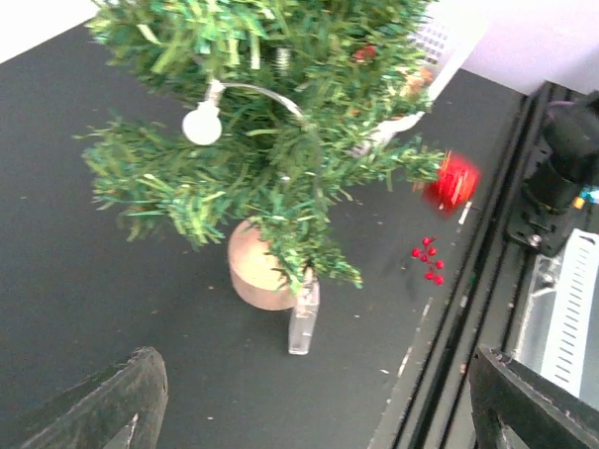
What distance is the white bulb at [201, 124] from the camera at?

6.8 inches

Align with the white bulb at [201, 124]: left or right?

Left

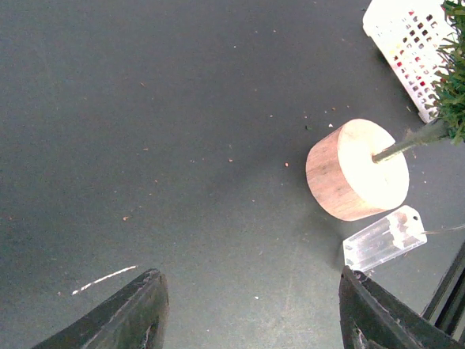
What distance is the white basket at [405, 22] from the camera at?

15.8 inches

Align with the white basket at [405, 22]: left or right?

Right

